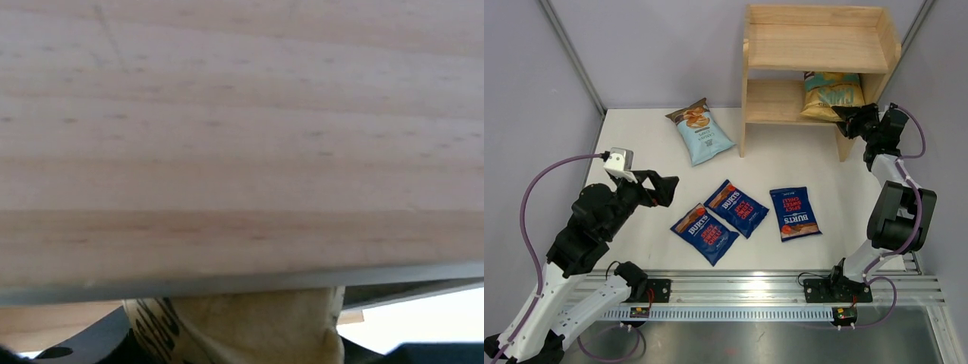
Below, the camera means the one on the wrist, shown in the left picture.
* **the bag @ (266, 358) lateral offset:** Right by 0.9 cm.
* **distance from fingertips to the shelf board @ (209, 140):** 10.7 cm.
